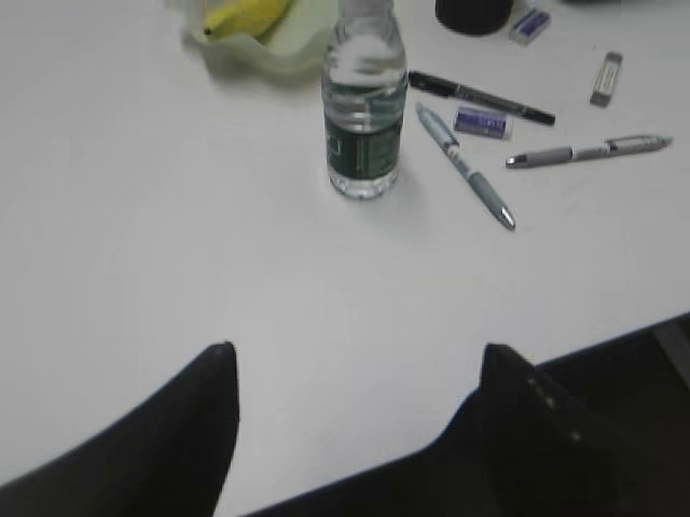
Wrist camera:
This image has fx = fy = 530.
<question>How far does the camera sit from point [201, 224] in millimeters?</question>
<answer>419</answer>
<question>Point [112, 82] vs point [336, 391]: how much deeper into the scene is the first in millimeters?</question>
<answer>157</answer>
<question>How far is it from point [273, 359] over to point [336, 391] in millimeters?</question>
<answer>49</answer>
